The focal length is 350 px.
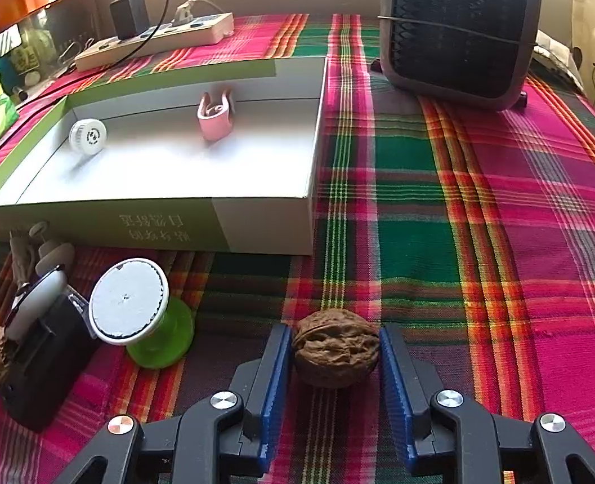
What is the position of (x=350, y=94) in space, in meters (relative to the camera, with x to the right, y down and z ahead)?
(0.039, -0.115, 0.251)

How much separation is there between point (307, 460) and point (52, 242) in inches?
6.24

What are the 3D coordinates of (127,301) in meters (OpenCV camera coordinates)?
(-0.060, 0.020, 0.110)

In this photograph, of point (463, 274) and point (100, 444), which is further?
point (463, 274)

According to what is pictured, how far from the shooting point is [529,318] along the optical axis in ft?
0.400

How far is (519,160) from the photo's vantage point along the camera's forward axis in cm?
19.0

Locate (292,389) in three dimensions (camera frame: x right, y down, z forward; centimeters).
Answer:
(-0.2, 5.3, 11.7)

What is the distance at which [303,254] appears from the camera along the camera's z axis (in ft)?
0.500

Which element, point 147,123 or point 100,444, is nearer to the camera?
point 100,444

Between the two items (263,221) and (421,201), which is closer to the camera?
(263,221)

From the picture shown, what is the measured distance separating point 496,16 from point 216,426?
0.855 ft

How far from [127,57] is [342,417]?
48.7 centimetres

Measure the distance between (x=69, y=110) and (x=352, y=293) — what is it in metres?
0.299

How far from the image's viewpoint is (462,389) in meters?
0.108

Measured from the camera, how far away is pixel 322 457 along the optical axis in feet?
0.329

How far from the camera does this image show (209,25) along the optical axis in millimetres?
364

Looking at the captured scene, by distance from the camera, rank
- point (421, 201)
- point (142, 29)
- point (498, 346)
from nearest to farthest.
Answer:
point (498, 346) → point (421, 201) → point (142, 29)

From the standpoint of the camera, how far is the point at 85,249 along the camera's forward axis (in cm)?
17.0

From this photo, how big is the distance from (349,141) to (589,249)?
0.518ft

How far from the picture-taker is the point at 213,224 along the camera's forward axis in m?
0.142

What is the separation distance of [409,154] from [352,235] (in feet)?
0.243

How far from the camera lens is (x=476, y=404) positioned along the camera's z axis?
0.070 metres

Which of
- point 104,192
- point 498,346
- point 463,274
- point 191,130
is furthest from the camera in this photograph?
point 191,130
